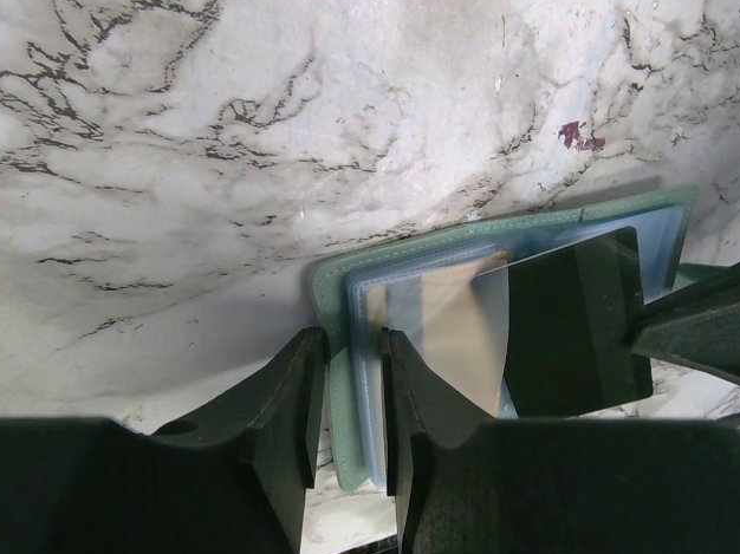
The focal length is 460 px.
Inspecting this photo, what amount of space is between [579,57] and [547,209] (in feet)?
0.17

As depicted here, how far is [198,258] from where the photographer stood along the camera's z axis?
0.12 metres

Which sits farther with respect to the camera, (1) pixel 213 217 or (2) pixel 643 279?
(2) pixel 643 279

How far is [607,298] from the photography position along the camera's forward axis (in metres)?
0.16

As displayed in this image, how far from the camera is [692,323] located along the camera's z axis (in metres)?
0.15

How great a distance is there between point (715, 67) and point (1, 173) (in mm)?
236

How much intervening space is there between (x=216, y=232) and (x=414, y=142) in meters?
0.06

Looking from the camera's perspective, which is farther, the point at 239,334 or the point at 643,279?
the point at 643,279

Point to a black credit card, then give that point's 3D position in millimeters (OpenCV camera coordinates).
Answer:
(575, 330), at (74, 19, 167)

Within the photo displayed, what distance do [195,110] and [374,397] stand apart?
0.10 m

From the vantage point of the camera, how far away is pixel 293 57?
0.11m

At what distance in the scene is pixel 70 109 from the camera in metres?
0.10

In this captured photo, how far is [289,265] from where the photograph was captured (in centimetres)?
13.8

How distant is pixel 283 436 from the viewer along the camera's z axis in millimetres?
83

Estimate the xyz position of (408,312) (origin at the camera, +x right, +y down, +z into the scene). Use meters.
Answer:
(0.012, 0.012, 0.150)

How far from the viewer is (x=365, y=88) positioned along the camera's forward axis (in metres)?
0.12

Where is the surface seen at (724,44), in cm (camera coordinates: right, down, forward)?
(13.5, -8.9, 17.5)

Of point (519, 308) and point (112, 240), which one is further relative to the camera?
point (519, 308)
